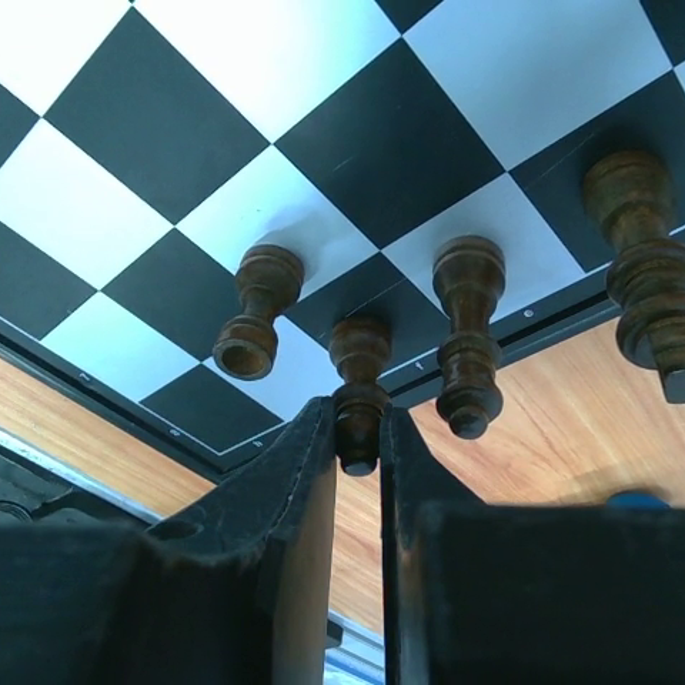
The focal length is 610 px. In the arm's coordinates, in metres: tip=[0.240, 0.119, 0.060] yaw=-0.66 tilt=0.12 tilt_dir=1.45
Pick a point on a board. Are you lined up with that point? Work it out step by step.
Board: at (50, 150)
Going straight down, the gripper lands at: (363, 374)
Gap right in the image ≈ -0.070 m
Gap up in the image ≈ 0.053 m
Image right, in the arm's axes = (cos(yaw), sin(yaw)) = (cos(-0.66), sin(-0.66)) = (0.790, -0.613)
Image up, in the arm's axes = (-sin(yaw), cos(yaw)) = (0.613, 0.790)
Move = gap right × image right + gap up × image up = -0.070 × (0.790, -0.613) + 0.053 × (0.613, 0.790) = (-0.023, 0.085) m
Goal = tip + move = (0.240, 0.119) + (-0.023, 0.085) = (0.217, 0.204) m
Length of the move = √((-0.023)² + 0.085²) = 0.088 m
Lined up (within 0.02 m)? 0.088 ≥ 0.02, so no
